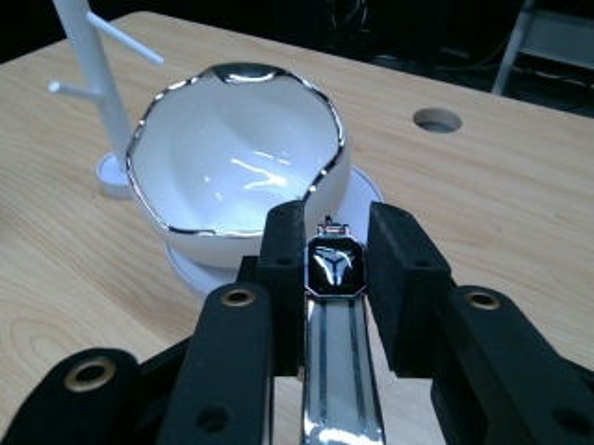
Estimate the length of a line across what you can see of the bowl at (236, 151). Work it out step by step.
Actual size: about 12.5 cm
Edge pixels: (142, 209), (334, 108)
Size in pixels = sqrt((334 - 142)^2 + (209 - 108)^2) = 217 px
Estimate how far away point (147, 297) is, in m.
0.27
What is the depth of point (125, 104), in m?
0.46
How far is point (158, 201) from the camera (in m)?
0.27
